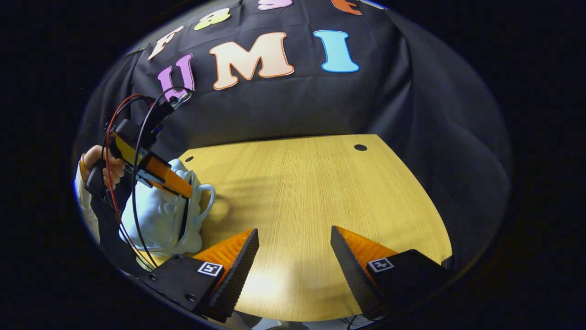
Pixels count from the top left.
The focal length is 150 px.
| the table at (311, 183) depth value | 44.8 centimetres |
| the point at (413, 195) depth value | 32.5 centimetres |
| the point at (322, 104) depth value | 58.8 centimetres |
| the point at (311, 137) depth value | 70.8 centimetres |
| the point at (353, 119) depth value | 62.9 centimetres |
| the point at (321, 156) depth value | 56.3 centimetres |
